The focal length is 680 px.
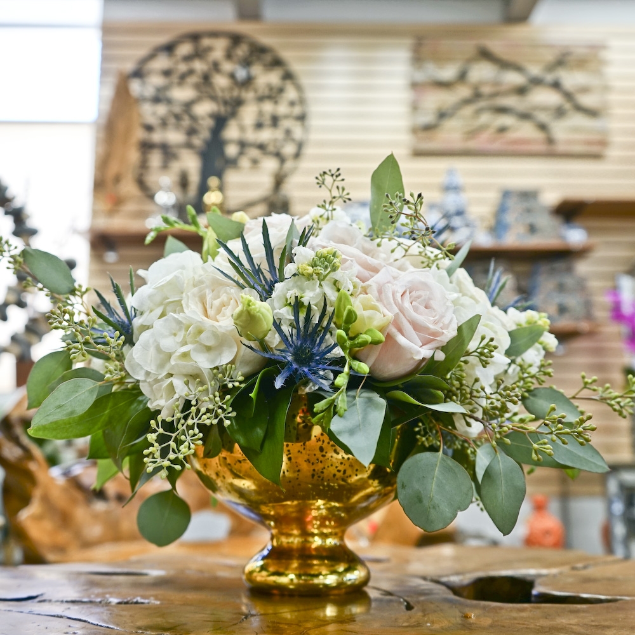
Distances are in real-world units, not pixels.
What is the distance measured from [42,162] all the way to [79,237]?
0.54 metres

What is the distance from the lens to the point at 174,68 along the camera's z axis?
134 inches

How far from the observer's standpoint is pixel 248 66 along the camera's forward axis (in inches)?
134

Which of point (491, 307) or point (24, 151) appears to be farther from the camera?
point (24, 151)

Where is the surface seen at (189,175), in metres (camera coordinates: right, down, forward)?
(-0.62, -0.69, 3.31)

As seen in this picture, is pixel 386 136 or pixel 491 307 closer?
pixel 491 307

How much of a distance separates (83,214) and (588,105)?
2.60 m

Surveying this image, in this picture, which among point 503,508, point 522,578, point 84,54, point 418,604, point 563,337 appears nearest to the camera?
point 503,508

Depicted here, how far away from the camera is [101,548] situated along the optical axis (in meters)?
1.68

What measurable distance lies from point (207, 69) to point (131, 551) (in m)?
2.54

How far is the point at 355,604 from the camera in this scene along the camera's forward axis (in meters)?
0.75

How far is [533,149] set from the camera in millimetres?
3352

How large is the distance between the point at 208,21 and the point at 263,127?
2.06 ft

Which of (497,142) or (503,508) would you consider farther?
(497,142)

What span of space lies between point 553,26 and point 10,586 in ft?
11.5

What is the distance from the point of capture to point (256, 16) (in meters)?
3.42

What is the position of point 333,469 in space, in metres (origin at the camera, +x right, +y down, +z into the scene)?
(0.02, 0.16, 0.71)

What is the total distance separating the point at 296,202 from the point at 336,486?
2710mm

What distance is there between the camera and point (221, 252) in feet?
2.51

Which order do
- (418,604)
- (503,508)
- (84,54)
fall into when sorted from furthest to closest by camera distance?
(84,54) > (418,604) > (503,508)

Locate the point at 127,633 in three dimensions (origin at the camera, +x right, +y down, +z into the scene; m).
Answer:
(-0.17, 0.29, 0.62)

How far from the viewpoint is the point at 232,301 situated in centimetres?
66

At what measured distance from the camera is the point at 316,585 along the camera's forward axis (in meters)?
0.76
